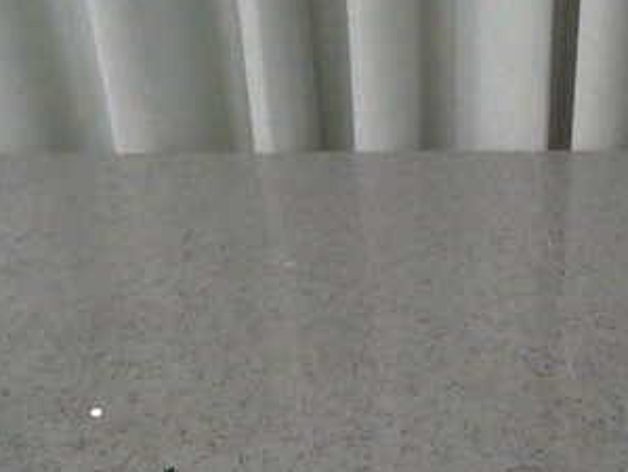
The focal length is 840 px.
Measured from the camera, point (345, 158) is 680 millimetres away.
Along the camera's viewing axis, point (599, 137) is 682 millimetres out.
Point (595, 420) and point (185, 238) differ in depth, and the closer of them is point (595, 420).
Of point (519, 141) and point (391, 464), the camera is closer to point (391, 464).
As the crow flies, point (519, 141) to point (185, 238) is 298 millimetres.
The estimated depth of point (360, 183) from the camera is 632 millimetres.
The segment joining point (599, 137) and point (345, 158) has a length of 213 millimetres.
